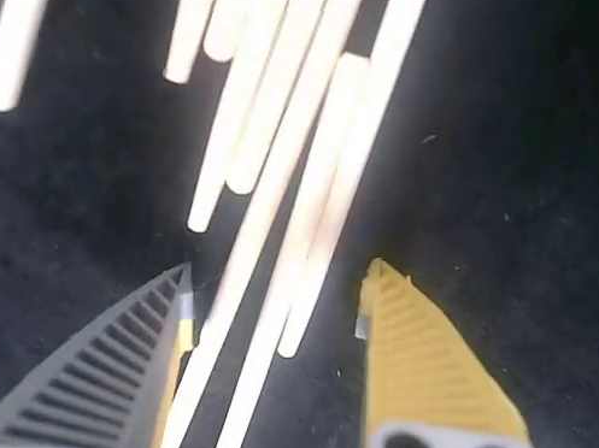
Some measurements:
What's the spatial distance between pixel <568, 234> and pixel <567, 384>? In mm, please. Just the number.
44
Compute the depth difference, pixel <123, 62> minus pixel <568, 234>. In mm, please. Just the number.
-23
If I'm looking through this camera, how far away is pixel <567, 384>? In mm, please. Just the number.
147
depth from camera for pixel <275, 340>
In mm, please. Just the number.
137
